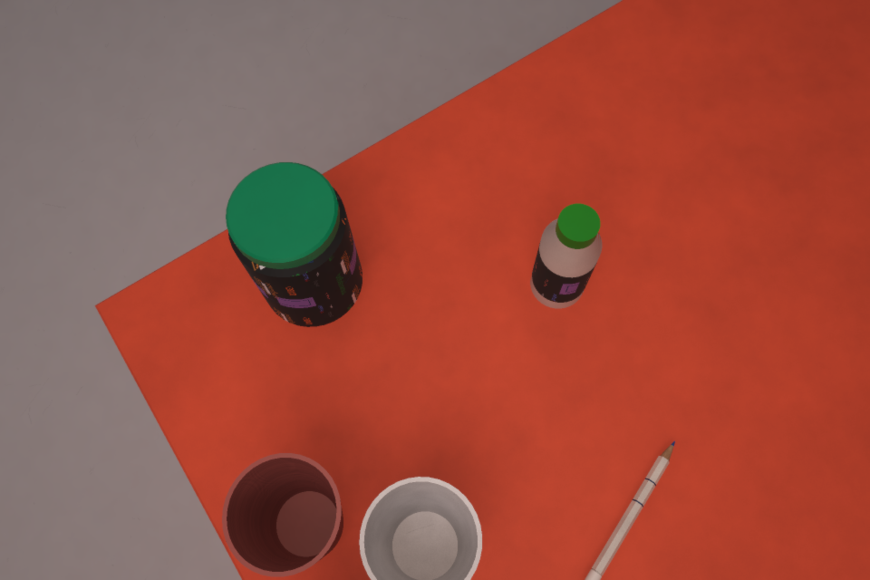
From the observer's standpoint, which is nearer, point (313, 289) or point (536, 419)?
point (313, 289)

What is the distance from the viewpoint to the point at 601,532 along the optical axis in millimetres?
575

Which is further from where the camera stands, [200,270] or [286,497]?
[200,270]

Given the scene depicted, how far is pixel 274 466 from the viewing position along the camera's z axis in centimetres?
51.4

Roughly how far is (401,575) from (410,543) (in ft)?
0.099

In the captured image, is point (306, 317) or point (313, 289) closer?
point (313, 289)

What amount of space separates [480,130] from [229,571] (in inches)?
31.66

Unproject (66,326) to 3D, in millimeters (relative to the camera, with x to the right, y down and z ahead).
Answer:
(-626, 62, 1290)

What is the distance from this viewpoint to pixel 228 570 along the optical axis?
3.759 ft

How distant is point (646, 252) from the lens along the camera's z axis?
657mm

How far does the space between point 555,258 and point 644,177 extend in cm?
17.6

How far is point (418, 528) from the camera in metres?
0.575

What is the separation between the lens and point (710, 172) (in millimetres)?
683

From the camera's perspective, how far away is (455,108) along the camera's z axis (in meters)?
0.713

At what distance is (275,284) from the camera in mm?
542

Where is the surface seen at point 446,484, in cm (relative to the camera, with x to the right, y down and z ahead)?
(0.7, 12.8, 50.0)

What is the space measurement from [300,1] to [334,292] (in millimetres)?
1125
